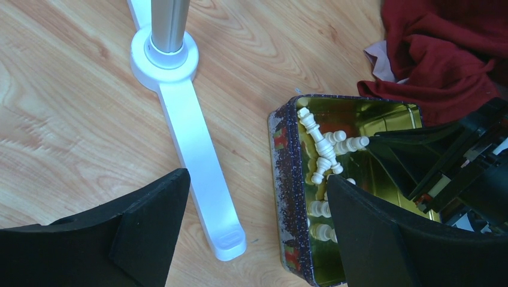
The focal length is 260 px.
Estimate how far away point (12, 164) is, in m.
0.19
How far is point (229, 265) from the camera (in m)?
0.24
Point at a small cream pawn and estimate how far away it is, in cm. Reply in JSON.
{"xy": [323, 162], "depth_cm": 27.5}
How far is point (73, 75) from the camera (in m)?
0.22
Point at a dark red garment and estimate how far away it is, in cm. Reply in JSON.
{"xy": [447, 35], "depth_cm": 30.9}
